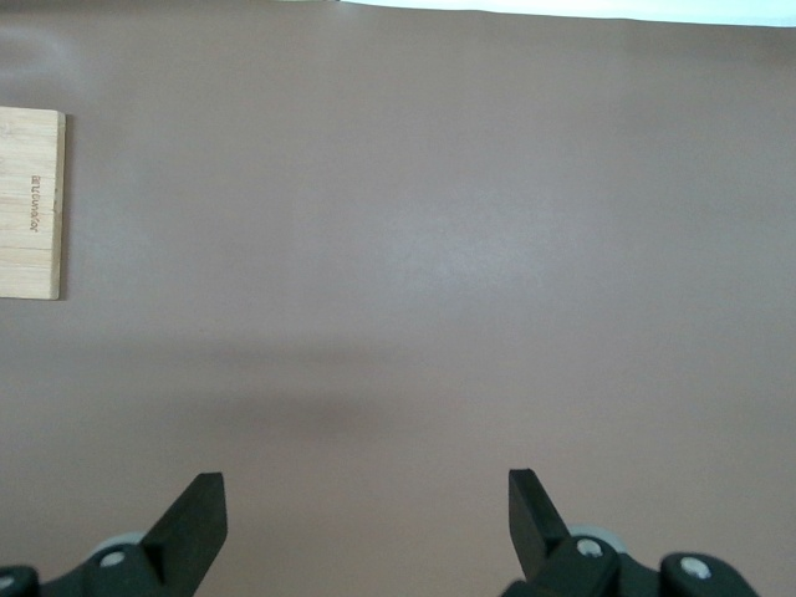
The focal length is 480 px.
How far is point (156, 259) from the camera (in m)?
0.623
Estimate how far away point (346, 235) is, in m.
0.625
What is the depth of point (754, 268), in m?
0.632
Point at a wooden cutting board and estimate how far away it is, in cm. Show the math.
Pixel: (31, 133)
Opposite edges: (26, 297), (33, 109)
Size in pixels = √((33 - 26)² + (297 - 109)²) = 188 px
Real size ≈ 23.6 cm
Distance = focal length · real size / size in pixels = 480 · 23.6 / 188 = 60.3 cm
